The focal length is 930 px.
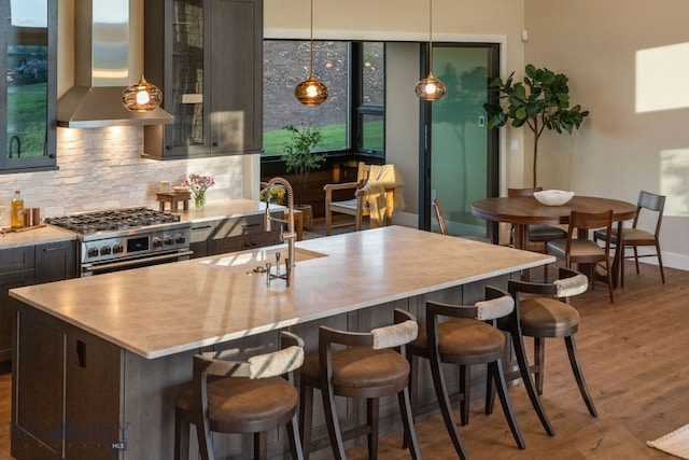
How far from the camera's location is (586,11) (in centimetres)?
1019

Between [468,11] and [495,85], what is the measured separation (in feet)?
2.85

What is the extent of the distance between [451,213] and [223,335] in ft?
23.1

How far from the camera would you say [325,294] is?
15.7 ft

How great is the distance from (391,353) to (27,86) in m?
3.47

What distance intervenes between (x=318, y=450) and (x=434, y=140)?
244 inches

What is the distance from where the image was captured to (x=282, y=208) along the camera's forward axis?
775 centimetres

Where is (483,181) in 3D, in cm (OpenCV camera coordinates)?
(163, -57, 1084)

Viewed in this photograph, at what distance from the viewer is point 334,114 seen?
12.9 metres

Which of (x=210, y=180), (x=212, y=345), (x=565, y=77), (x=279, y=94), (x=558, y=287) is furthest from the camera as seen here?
(x=279, y=94)

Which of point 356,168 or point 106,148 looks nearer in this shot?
point 106,148

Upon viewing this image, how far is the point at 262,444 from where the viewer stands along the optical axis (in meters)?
4.34

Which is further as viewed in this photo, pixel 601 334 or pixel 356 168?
pixel 356 168

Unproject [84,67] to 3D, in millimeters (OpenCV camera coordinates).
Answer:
(-1940, -1213, 6914)

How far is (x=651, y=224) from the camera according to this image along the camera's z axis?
9.84 meters

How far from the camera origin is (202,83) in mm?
7480

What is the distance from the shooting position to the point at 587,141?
10336mm

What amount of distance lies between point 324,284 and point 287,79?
774cm

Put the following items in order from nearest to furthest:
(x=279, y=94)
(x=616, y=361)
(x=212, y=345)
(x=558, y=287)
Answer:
(x=212, y=345) < (x=558, y=287) < (x=616, y=361) < (x=279, y=94)

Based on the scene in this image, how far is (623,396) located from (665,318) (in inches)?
84.8

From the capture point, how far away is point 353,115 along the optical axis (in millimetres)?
12961

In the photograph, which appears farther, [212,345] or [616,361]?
[616,361]

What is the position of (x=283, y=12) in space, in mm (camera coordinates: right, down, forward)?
(-568, -2030, 8648)
